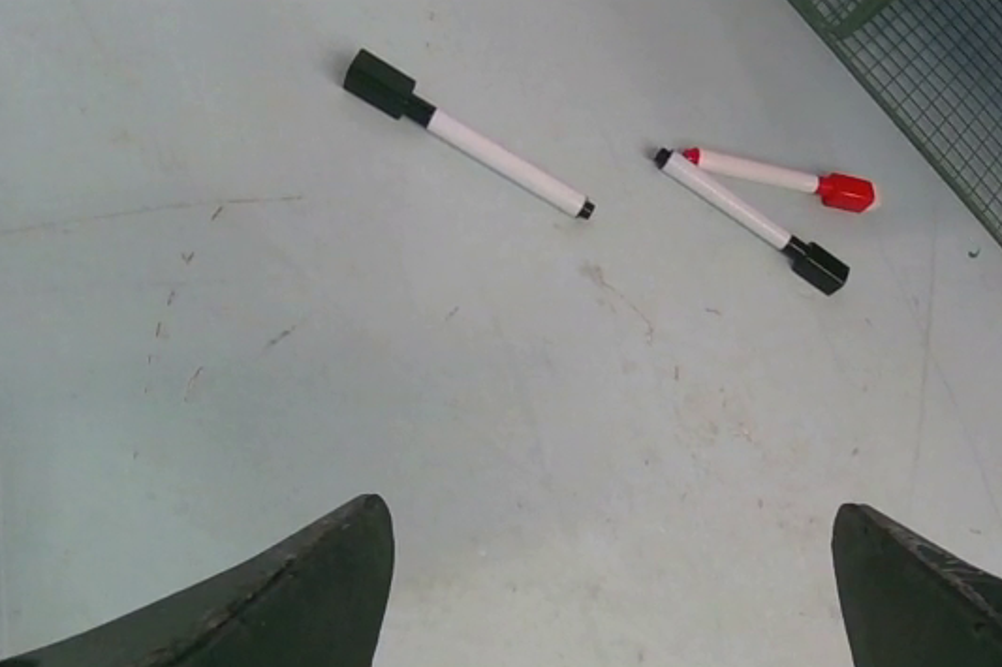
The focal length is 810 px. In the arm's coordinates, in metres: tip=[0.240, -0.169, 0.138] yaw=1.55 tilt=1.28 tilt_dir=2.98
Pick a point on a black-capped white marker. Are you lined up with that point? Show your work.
Black-capped white marker: at (376, 79)
Spot straight below the gripper: (436, 612)
Gap right in the picture ≈ -0.041 m
Gap up in the picture ≈ 0.188 m
Picture right, in the arm's axes = (cos(yaw), sin(yaw)) = (cos(1.55), sin(1.55)) = (0.021, 1.000)
Picture up, in the arm's axes = (-sin(yaw), cos(yaw)) = (-1.000, 0.021)
Move = gap right × picture right + gap up × picture up = -0.041 × (0.021, 1.000) + 0.188 × (-1.000, 0.021) = (-0.189, -0.037) m
Goal = tip + move = (0.240, -0.169) + (-0.189, -0.037) = (0.051, -0.206) m
Length of the move = √((-0.189)² + (-0.037)²) = 0.193 m
Lined up (within 0.02 m)? 0.193 ≥ 0.02, so no
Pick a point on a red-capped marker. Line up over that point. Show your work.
Red-capped marker: at (848, 192)
Spot straight below the gripper: (436, 612)
Gap right in the picture ≈ 0.183 m
Gap up in the picture ≈ 0.209 m
Picture right, in the arm's axes = (cos(yaw), sin(yaw)) = (cos(1.55), sin(1.55)) = (0.021, 1.000)
Picture up, in the arm's axes = (-sin(yaw), cos(yaw)) = (-1.000, 0.021)
Move = gap right × picture right + gap up × picture up = 0.183 × (0.021, 1.000) + 0.209 × (-1.000, 0.021) = (-0.205, 0.187) m
Goal = tip + move = (0.240, -0.169) + (-0.205, 0.187) = (0.035, 0.018) m
Length of the move = √((-0.205)² + 0.187²) = 0.277 m
Lined up before the move (within 0.02 m)? 0.277 ≥ 0.02, so no
